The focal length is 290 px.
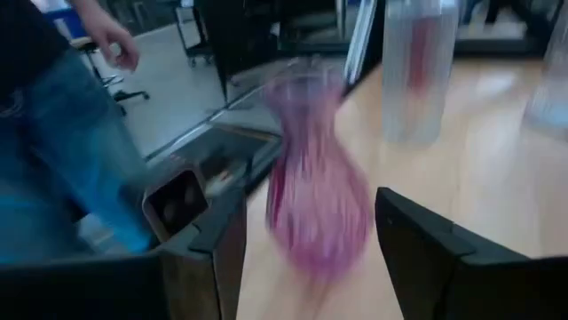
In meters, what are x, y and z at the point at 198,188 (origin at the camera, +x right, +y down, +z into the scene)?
(-0.058, 0.021, 0.200)

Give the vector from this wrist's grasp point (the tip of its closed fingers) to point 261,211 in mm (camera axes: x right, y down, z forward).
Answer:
(-27, 23, 115)

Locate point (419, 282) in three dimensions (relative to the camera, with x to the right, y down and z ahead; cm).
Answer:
(3.7, 3.4, 7.8)

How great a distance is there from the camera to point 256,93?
2592mm

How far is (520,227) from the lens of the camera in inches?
6.95

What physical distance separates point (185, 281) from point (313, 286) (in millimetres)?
134

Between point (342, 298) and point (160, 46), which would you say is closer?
point (342, 298)

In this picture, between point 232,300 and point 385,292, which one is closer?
point 232,300

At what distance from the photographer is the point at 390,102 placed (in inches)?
10.14

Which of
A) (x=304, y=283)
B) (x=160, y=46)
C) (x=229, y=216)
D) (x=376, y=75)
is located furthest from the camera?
(x=160, y=46)

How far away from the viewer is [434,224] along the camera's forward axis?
0.249ft

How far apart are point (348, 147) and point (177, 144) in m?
1.875

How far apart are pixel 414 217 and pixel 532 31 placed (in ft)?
1.428

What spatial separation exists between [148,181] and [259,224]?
8.2 centimetres

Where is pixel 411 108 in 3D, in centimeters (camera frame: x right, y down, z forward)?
(11.2, -4.3, 24.9)

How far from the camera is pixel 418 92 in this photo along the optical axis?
24.0 centimetres

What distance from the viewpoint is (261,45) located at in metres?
0.589

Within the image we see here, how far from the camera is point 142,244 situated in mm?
185

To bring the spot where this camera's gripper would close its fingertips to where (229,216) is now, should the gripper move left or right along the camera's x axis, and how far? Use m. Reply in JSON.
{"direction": "left", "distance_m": 0.025}

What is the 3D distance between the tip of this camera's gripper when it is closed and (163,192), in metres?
0.109

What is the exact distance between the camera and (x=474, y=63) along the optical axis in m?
0.417

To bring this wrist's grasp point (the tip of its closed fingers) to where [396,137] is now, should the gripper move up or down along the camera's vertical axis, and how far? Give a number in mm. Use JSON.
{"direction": "up", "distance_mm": 38}

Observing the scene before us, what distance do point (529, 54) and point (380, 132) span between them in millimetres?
264

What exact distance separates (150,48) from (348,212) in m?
4.239

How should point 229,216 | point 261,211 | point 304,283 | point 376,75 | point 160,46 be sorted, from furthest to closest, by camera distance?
point 160,46
point 376,75
point 261,211
point 304,283
point 229,216

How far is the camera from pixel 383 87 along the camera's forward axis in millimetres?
259
